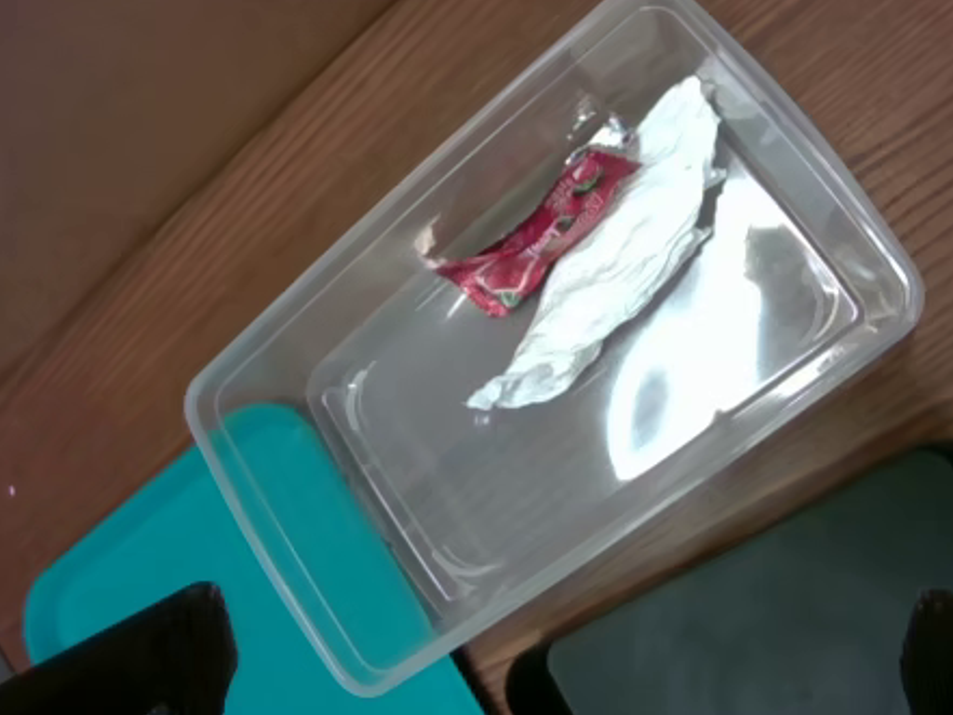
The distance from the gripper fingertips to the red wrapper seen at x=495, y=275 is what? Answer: 31 centimeters
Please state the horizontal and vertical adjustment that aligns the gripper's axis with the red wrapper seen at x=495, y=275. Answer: 4 centimeters to the left; 4 centimeters down
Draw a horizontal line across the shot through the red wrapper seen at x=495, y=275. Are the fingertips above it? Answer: no
